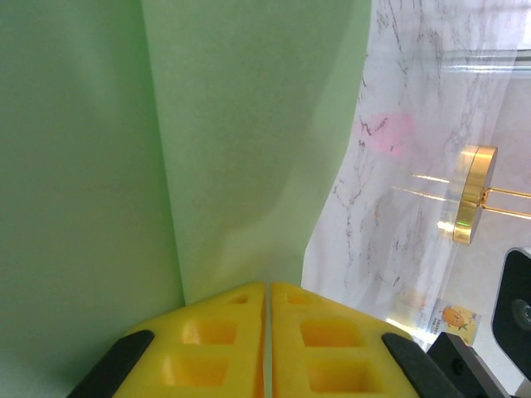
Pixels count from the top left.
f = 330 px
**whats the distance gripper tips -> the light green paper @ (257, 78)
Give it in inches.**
2.4 inches.

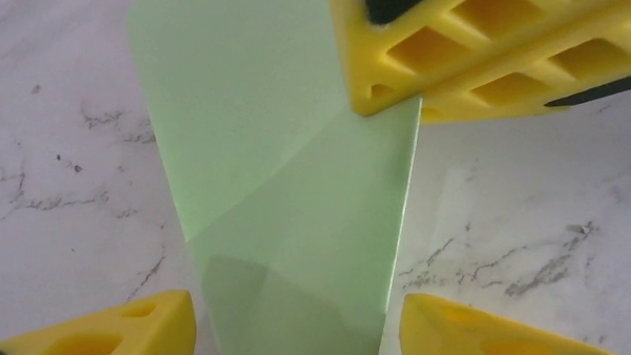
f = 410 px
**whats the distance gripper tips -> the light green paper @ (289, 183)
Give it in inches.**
1.2 inches.

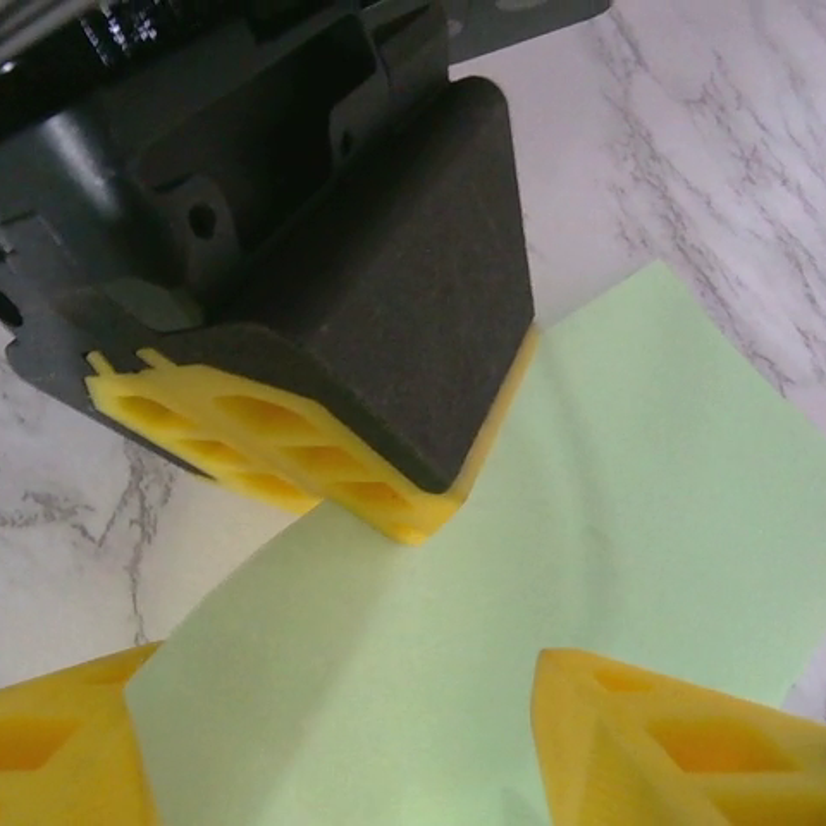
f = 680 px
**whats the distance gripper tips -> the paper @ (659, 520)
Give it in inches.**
4.1 inches.

